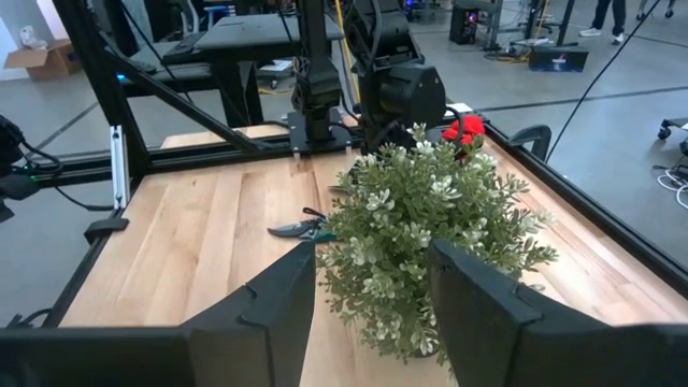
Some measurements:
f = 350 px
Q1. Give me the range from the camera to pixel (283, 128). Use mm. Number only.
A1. 836

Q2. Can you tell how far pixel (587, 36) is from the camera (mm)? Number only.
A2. 4652

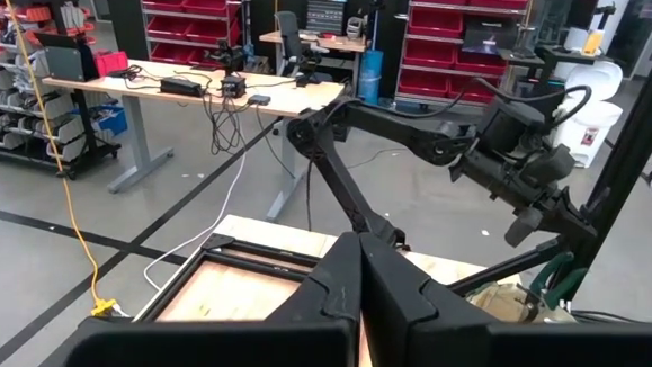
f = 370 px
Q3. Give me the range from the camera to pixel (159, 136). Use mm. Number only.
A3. 3563

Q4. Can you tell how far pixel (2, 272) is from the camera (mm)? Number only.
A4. 1888

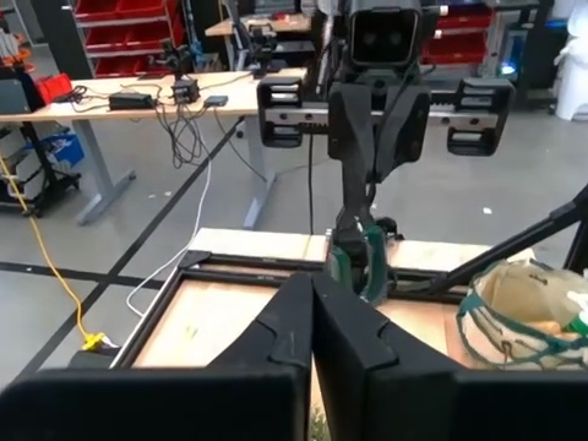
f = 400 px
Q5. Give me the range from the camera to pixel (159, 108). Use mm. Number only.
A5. 2116

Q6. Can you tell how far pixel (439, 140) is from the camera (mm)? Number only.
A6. 3408

